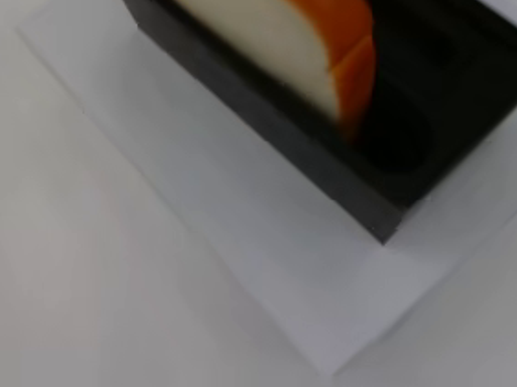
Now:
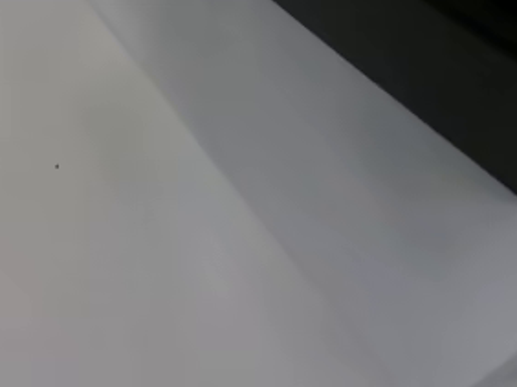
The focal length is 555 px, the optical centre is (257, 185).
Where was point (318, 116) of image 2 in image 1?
[233, 160]
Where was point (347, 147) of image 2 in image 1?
[256, 186]
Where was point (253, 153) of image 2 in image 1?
[182, 190]
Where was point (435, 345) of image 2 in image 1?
[323, 333]
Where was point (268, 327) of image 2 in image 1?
[201, 328]
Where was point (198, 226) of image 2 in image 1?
[139, 251]
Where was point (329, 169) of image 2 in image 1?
[243, 203]
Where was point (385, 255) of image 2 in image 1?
[287, 270]
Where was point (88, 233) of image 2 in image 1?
[41, 260]
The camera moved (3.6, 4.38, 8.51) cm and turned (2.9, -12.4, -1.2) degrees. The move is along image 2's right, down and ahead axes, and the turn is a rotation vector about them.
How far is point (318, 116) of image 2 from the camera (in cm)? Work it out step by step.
Match in image 1: (233, 160)
Lens distortion: small
With the camera's turn undone = (233, 160) rotated by (-2.9, 12.4, 1.2) degrees = (354, 189)
Parallax in y = 189 - 116 = 73 px
Pixels from centre = 189 - 185 = 4 px
Depth = (focal length * move down - pixels from centre * move ahead) / parallax = (555 * 4.38 - 4 * 8.51) / 73 = (2430.9 - 34.04) / 73 = 2396.86 / 73 = 32.8 cm
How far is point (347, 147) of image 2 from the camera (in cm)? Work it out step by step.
Match in image 1: (256, 186)
Lens distortion: small
With the camera's turn undone = (256, 186) rotated by (-2.9, 12.4, 1.2) degrees = (378, 216)
Parallax in y = 216 - 147 = 69 px
Pixels from centre = 216 - 185 = 31 px
Depth = (focal length * move down - pixels from centre * move ahead) / parallax = (555 * 4.38 - 31 * 8.51) / 69 = (2430.9 - 263.81) / 69 = 2167.09 / 69 = 31.4 cm
